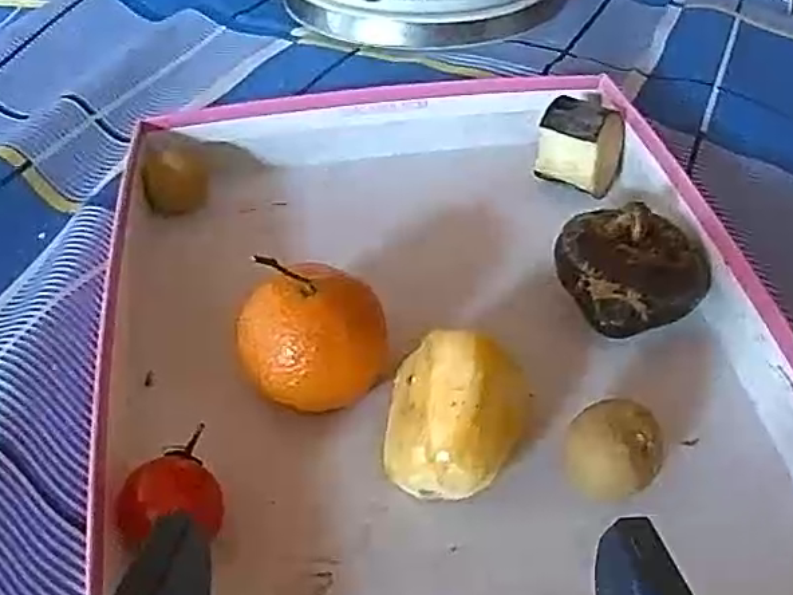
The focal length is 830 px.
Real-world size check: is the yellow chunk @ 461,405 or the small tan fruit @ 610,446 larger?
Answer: the yellow chunk
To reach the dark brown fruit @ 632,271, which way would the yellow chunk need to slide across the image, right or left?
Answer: right
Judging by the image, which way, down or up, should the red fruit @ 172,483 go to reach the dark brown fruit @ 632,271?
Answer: up
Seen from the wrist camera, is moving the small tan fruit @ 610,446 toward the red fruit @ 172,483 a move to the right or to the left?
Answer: left
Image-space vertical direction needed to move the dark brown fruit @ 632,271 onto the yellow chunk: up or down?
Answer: down
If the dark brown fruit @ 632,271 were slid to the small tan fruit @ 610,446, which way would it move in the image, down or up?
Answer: down
